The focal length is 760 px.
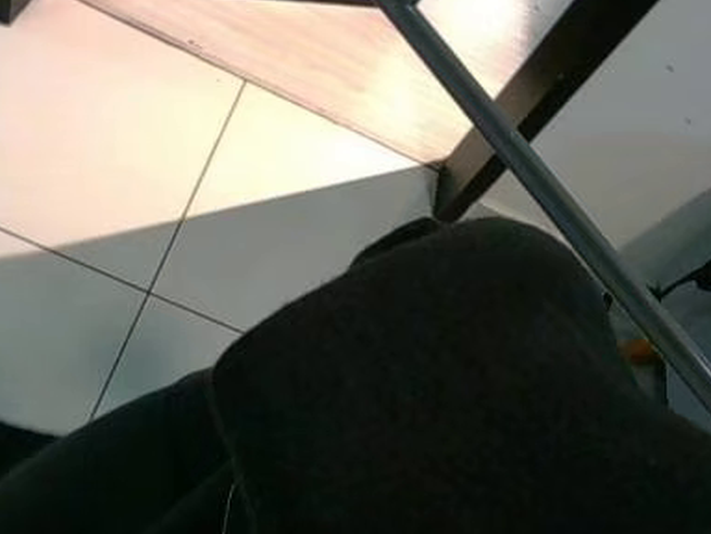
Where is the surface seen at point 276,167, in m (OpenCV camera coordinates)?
(-0.131, -0.163, 1.242)

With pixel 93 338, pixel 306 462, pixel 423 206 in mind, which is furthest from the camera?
pixel 423 206

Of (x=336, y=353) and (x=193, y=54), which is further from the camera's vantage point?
(x=193, y=54)

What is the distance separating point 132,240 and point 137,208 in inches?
2.26

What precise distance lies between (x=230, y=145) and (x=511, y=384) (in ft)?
3.85

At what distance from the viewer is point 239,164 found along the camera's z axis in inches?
47.66

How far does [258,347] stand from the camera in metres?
0.10

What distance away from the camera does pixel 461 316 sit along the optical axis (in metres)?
0.10

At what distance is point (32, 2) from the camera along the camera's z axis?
46.73 inches

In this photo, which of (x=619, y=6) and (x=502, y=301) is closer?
(x=502, y=301)

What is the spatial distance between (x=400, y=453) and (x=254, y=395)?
0.02 meters

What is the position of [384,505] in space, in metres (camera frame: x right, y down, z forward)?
(0.003, 0.025, 0.082)

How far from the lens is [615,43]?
105.6 cm

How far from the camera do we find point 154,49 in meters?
1.26

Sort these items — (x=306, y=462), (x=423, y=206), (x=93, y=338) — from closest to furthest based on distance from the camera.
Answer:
(x=306, y=462) < (x=93, y=338) < (x=423, y=206)

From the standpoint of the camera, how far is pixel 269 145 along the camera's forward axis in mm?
1260

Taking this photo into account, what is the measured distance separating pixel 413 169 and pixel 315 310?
1309mm

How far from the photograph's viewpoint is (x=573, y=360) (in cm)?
9.3

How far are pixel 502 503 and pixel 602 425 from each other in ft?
0.05

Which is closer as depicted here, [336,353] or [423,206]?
[336,353]

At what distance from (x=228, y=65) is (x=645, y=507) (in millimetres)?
1322

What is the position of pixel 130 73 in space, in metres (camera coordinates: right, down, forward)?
(-0.370, -0.318, 1.218)

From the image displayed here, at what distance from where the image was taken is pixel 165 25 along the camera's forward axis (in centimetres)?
129.4
